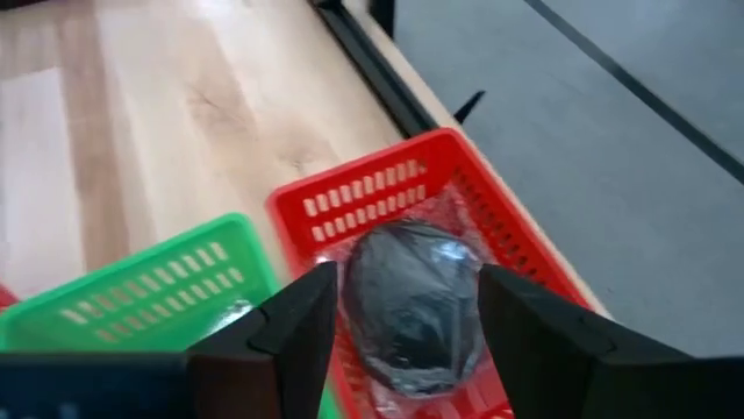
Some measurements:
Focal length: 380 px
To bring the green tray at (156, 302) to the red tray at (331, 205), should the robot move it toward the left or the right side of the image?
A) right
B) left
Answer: A) right
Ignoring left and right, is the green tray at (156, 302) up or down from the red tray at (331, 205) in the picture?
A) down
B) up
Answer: A) down
